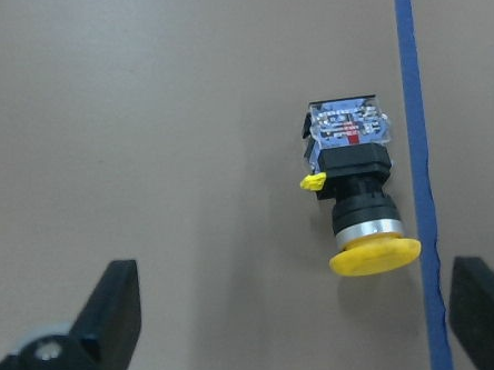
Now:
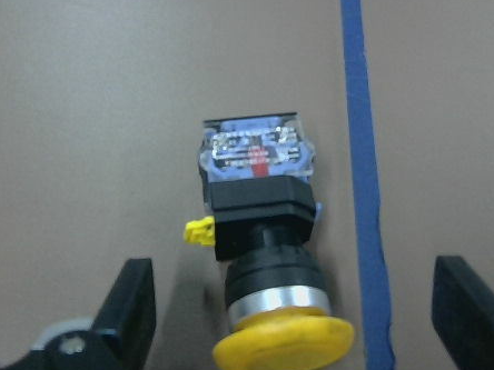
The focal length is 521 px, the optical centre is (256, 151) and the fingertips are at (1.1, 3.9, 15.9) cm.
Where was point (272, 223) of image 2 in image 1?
[363, 176]
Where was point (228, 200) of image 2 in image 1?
[334, 162]
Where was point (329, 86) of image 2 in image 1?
[387, 63]
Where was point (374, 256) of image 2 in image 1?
[425, 194]
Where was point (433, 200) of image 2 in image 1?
[468, 155]
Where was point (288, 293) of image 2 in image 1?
[379, 224]
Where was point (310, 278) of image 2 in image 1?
[392, 213]
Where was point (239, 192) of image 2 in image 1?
[341, 156]
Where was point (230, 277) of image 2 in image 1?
[337, 213]
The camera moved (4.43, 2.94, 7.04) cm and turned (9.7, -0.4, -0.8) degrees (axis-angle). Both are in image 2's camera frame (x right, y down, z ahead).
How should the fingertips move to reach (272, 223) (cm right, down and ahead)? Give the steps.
Same point in image 1: (363, 176)
Lens distortion: small
Without the rotation = (363, 176) rotated by (-9.7, 0.4, 0.8) degrees = (368, 268)
Disparity in x = 368 - 272 = 96 px
Pixels from centre = 368 - 256 = 112 px
Depth = (focal length × move right - pixels from centre × move ahead) / disparity = (521 × 4.43 - 112 × 7.04) / 96 = (2308.03 - 788.48) / 96 = 1519.55 / 96 = 15.8 cm
Right of the camera = (x - centre x) × depth / focal length = (272 - 256) × 15.8 / 521 = 0.5 cm
Down from the camera = (y - centre y) × depth / focal length = (223 - 151) × 15.8 / 521 = 2.2 cm
From the fingertips = (right, down, depth) - fingertips = (0.5, 2.2, 15.8) - (1.1, 3.9, 15.9) = (-0.6, -1.7, -0.1) cm
Between the fingers? maybe
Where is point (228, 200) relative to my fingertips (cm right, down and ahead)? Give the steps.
Same point in image 1: (334, 162)
Lens distortion: small
Without the rotation = (334, 162) rotated by (-9.7, 0.4, 0.8) degrees = (338, 253)
Disparity in x = 338 - 228 = 110 px
Pixels from centre = 338 - 256 = 82 px
Depth = (focal length × move right - pixels from centre × move ahead) / disparity = (521 × 4.43 - 82 × 7.04) / 110 = (2308.03 - 577.28) / 110 = 1730.75 / 110 = 15.7 cm
Right of the camera = (x - centre x) × depth / focal length = (228 - 256) × 15.7 / 521 = -0.8 cm
Down from the camera = (y - centre y) × depth / focal length = (200 - 151) × 15.7 / 521 = 1.5 cm
From the fingertips = (right, down, depth) - fingertips = (-0.8, 1.5, 15.7) - (1.1, 3.9, 15.9) = (-1.9, -2.4, -0.2) cm
Between the fingers? no
